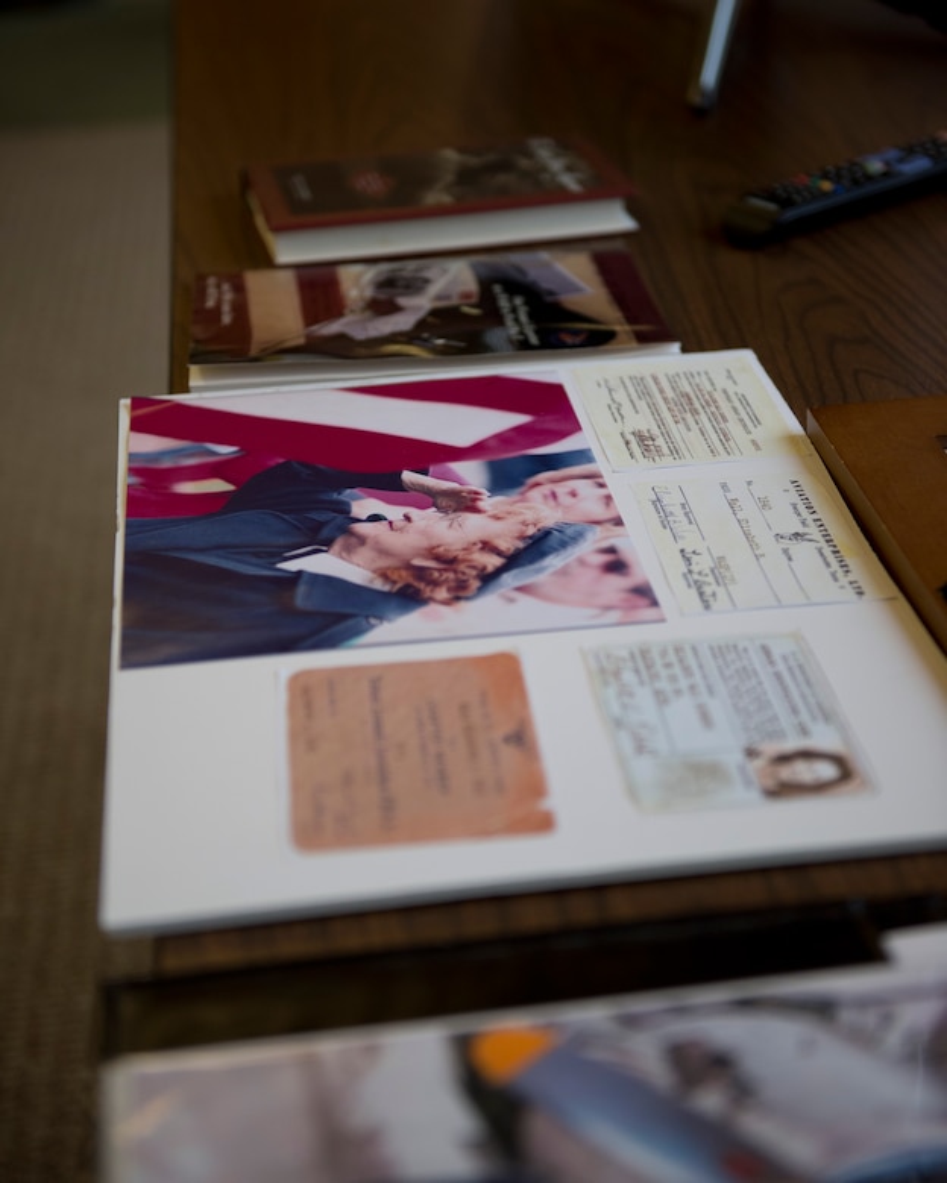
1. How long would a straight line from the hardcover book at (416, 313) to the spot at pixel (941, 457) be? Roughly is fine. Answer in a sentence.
It's about 11 inches.
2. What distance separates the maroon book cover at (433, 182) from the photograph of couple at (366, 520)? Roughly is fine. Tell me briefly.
Best guess: 14 inches.
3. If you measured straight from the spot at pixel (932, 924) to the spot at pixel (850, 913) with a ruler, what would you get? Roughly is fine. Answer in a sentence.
I get 1 inch.
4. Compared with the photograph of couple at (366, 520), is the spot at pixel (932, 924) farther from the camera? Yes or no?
No
